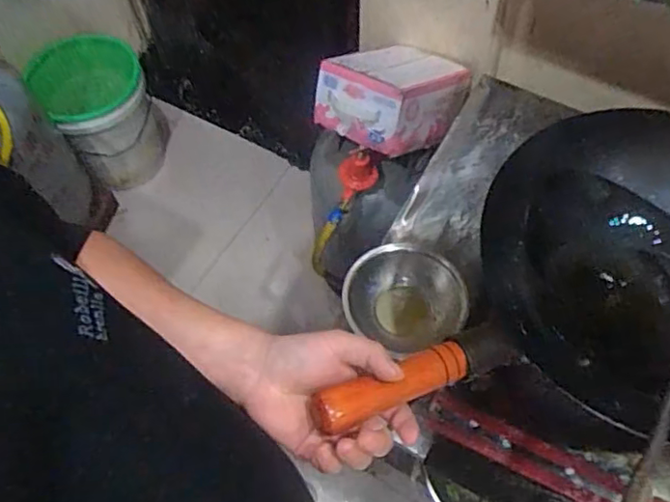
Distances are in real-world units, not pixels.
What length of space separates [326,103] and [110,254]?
675 mm

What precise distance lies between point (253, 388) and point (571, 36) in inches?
34.84

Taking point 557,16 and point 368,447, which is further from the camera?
point 557,16

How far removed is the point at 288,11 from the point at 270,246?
66.4cm

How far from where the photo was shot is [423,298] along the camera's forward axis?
30.70 inches

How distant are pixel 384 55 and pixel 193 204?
87.5 cm

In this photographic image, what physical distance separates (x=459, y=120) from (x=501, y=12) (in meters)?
0.24

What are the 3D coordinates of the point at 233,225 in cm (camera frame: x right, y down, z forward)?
(-30.6, -7.7, 176.5)

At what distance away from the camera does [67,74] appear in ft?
5.26

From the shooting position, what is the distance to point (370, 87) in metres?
1.00

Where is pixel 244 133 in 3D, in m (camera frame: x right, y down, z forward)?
(-0.286, -0.371, 1.858)

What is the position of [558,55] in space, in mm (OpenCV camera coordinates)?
(407, -356, 1069)

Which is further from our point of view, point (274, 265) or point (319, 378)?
point (274, 265)

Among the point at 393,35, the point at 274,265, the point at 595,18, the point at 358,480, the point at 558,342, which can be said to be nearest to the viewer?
the point at 558,342

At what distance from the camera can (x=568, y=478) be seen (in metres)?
0.60

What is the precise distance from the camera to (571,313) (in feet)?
2.00

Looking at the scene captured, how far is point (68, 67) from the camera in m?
1.60

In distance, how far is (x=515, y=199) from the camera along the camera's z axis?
2.104ft

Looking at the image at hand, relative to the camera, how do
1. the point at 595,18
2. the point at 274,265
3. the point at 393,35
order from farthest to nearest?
the point at 274,265
the point at 393,35
the point at 595,18

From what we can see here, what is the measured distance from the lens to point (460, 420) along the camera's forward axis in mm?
630

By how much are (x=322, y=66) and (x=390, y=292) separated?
1.541 ft

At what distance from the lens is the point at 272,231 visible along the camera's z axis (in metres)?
1.73

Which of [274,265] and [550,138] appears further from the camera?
[274,265]
